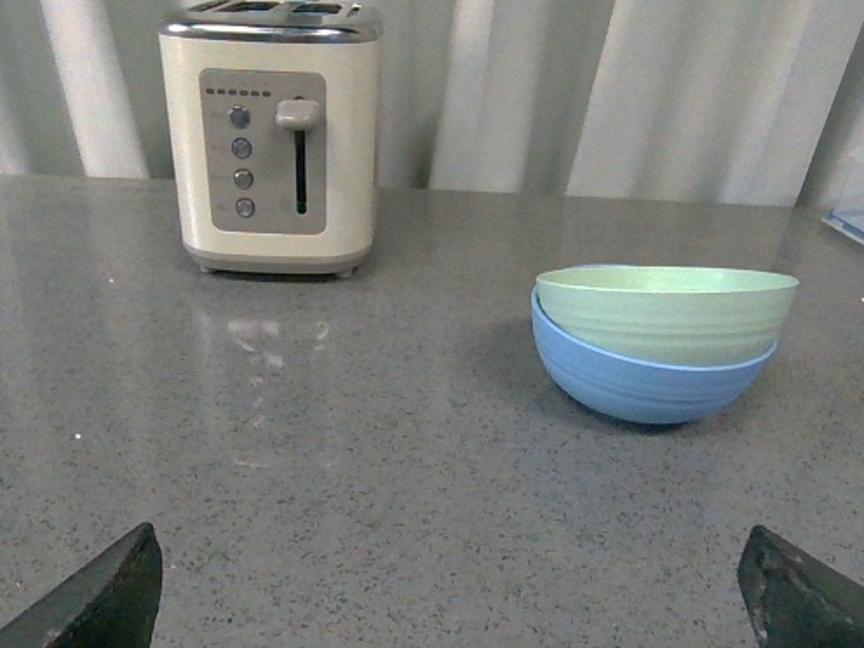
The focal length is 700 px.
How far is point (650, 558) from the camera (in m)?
0.31
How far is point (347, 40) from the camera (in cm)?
45.2
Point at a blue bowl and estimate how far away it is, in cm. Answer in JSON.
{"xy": [629, 389], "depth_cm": 36.1}
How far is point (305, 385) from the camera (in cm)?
42.1
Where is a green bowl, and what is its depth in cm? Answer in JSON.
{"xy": [699, 316], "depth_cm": 34.0}
